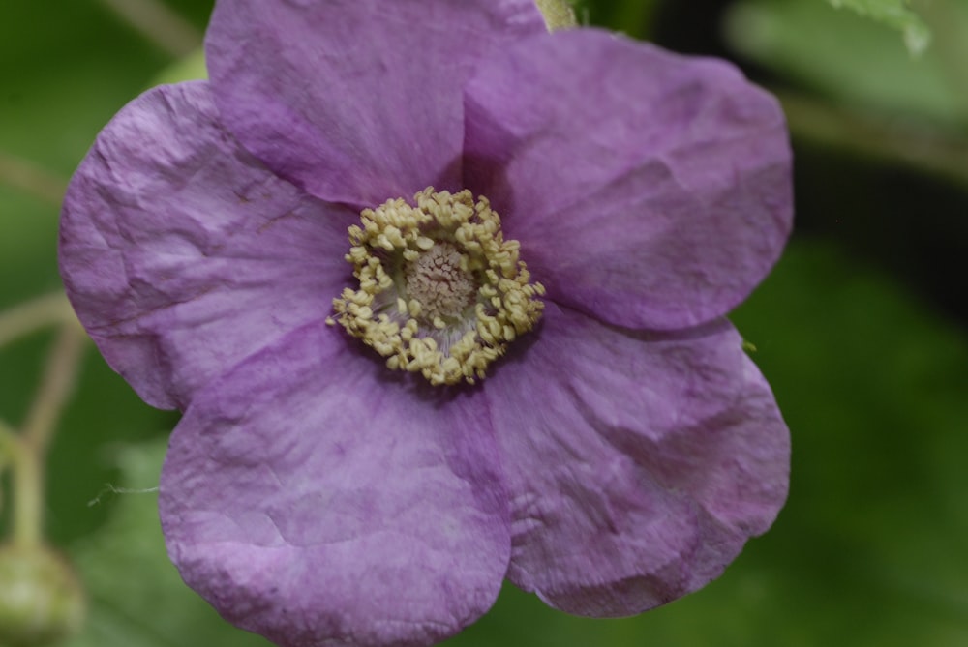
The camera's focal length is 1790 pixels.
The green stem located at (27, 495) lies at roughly 0.128 m from the camera.
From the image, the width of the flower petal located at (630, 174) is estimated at 0.020 m.
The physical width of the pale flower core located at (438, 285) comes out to 0.012 m.
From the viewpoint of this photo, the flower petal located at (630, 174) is 0.100 m away.
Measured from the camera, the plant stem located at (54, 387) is 0.137 m away.
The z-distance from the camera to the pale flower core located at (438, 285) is 0.114 m.
